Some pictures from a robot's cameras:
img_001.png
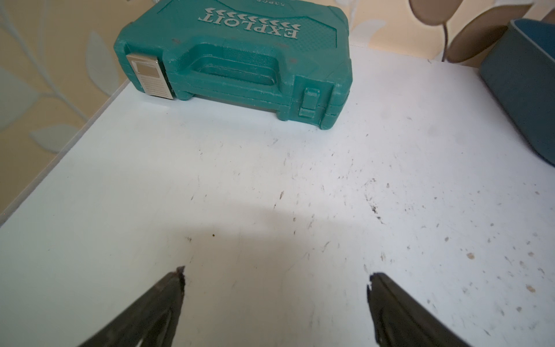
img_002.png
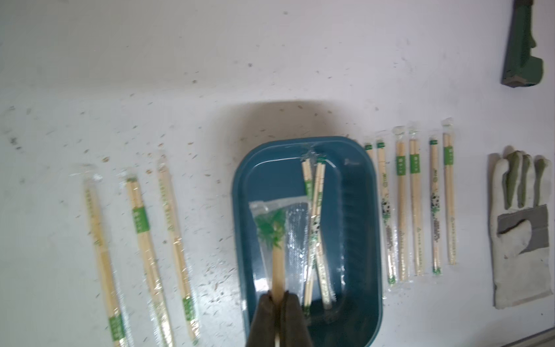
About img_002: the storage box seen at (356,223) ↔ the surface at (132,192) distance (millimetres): 275
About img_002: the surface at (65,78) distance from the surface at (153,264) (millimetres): 213
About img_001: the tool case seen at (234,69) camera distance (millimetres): 221
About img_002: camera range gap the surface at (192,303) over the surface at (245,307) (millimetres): 47
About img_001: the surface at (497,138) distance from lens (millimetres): 251
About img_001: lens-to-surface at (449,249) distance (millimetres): 168
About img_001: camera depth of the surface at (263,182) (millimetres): 185
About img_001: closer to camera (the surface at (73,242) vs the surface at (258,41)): surface at (73,242)
